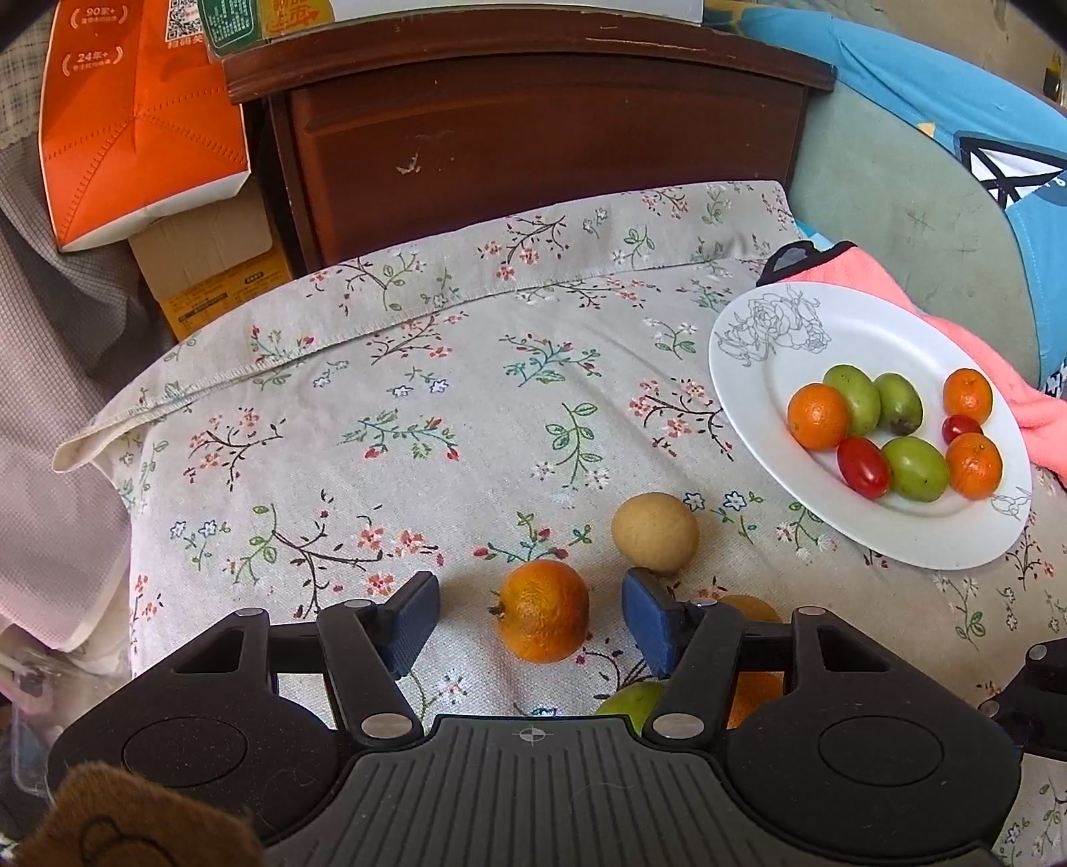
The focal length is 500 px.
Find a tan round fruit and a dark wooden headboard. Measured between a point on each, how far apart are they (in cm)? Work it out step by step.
Tan round fruit: pixel (655, 533), depth ≈ 15.5 cm
Dark wooden headboard: pixel (533, 133), depth ≈ 26.8 cm
Gap across the image ≈ 23.5 cm
Depth gap = 26.8 − 15.5 = 11.3 cm
Total distance = √(gap across the image² + depth gap²) = √(23.5² + 11.3²) = 26.1 cm
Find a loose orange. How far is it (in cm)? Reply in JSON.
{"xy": [546, 611], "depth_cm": 13.5}
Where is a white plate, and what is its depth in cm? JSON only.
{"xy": [767, 361], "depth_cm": 23.5}
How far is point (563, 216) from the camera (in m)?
0.29
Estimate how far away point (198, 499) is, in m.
0.19
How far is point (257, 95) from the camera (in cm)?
17.2
